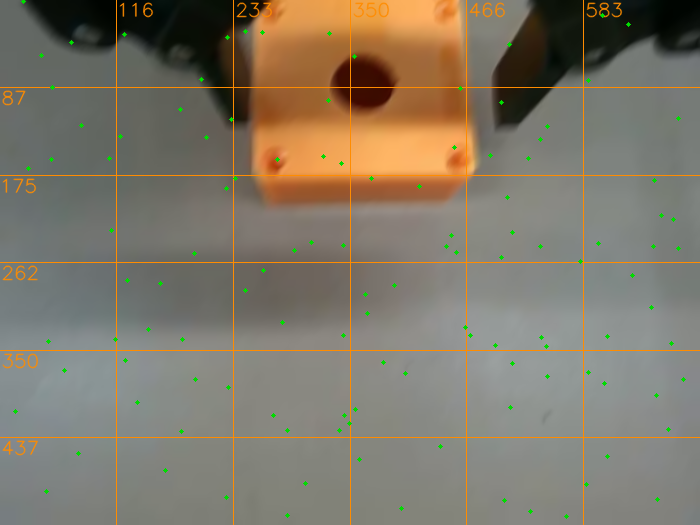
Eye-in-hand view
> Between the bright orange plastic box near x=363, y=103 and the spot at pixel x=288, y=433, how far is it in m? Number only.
0.127
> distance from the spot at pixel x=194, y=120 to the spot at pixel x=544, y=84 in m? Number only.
0.137
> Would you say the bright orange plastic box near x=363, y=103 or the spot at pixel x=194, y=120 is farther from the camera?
spot at pixel x=194, y=120
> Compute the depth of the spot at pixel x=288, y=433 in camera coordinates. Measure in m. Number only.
0.162
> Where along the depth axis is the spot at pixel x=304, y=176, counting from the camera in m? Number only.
0.144
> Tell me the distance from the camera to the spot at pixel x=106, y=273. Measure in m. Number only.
0.170
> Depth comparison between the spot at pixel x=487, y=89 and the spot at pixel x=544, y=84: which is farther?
spot at pixel x=487, y=89
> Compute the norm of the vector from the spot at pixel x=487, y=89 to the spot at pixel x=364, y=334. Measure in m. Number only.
0.119
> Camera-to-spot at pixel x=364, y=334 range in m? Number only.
0.168
